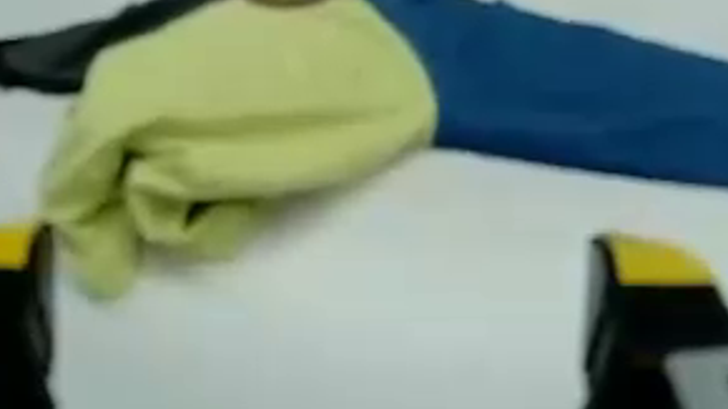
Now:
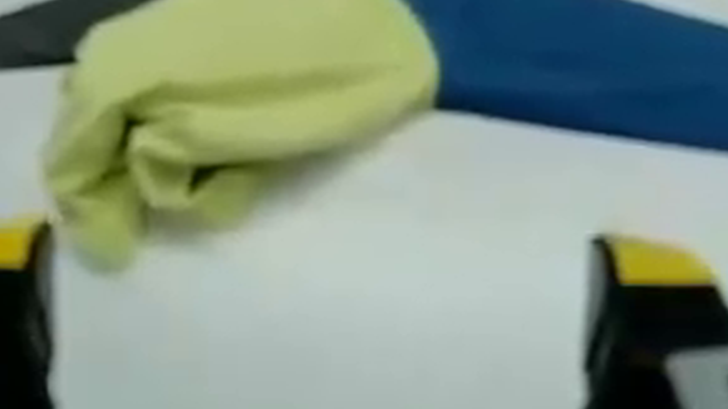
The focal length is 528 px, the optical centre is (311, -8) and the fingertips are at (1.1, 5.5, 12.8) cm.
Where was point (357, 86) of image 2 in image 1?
[355, 124]
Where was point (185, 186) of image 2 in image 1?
[180, 220]
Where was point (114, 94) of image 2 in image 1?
[112, 128]
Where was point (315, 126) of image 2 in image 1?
[311, 163]
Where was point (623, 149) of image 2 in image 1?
[622, 186]
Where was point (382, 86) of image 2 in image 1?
[380, 124]
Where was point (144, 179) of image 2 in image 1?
[140, 213]
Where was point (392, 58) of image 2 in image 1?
[390, 96]
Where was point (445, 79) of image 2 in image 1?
[443, 116]
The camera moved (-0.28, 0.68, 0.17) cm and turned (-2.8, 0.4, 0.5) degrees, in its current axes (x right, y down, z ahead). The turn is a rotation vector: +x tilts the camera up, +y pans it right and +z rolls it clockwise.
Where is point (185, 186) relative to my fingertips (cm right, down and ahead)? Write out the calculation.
In image 1: (180, 220)
Lens distortion: too large to triangulate
Depth by eye ≈ 26.8 cm
Right of the camera ≈ -6.9 cm
Down from the camera ≈ 10.6 cm
From the fingertips = (right, down, depth) - fingertips = (-6.9, 10.6, 26.8) - (1.1, 5.5, 12.8) = (-8.0, 5.1, 14.0) cm
Would the fingertips close on that exact spot? no
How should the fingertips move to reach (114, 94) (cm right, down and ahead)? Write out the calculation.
In image 1: (112, 128)
Lens distortion: too large to triangulate
Depth by eye ≈ 28.2 cm
Right of the camera ≈ -11.3 cm
Down from the camera ≈ 5.8 cm
From the fingertips = (right, down, depth) - fingertips = (-11.3, 5.8, 28.2) - (1.1, 5.5, 12.8) = (-12.4, 0.3, 15.4) cm
Would the fingertips close on that exact spot? no
